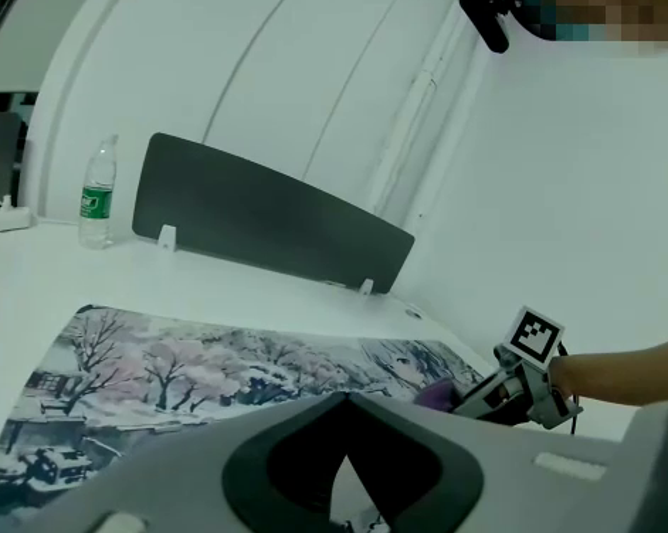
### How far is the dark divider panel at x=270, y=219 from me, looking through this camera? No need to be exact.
About 53 centimeters

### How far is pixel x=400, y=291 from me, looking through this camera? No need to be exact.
About 92 centimeters

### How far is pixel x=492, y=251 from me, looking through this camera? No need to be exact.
About 66 centimeters

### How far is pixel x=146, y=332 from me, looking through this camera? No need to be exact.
About 21 centimeters

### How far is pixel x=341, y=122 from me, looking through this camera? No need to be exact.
About 62 centimeters

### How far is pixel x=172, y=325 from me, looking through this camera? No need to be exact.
About 25 centimeters

